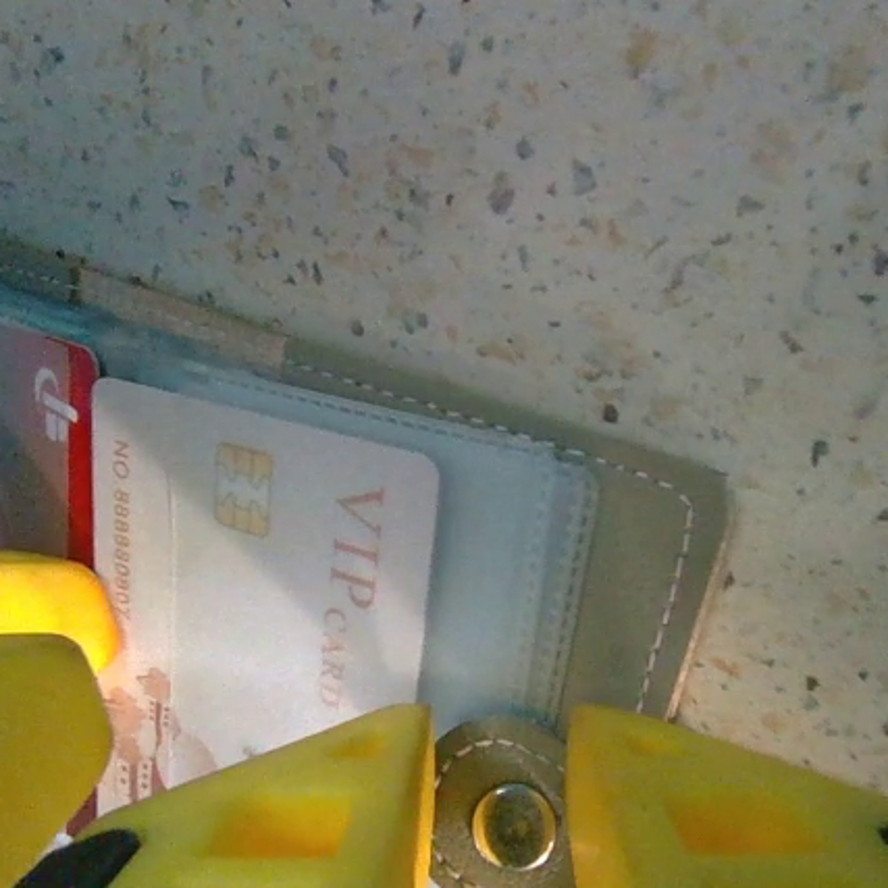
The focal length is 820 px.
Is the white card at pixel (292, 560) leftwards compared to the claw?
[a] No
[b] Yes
b
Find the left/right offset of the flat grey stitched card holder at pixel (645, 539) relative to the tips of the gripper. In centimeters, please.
1.6 centimeters to the right
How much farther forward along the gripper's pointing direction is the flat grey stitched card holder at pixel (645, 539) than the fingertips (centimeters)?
0.8 centimeters
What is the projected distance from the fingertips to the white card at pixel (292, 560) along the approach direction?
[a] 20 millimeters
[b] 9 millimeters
a
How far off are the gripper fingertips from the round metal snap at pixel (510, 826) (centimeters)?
1.1 centimeters
